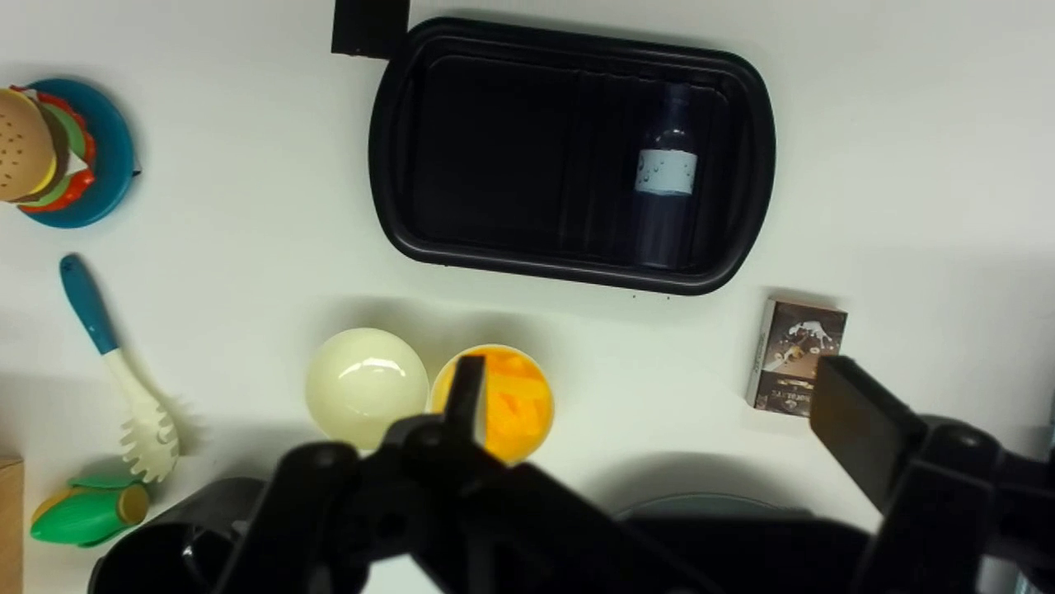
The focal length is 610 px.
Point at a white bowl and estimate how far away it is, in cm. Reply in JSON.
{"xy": [368, 378], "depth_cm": 42.0}
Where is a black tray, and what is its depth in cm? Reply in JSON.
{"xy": [514, 106], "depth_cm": 40.6}
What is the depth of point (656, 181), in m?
0.374
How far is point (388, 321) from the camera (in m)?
0.433
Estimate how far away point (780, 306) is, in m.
0.405
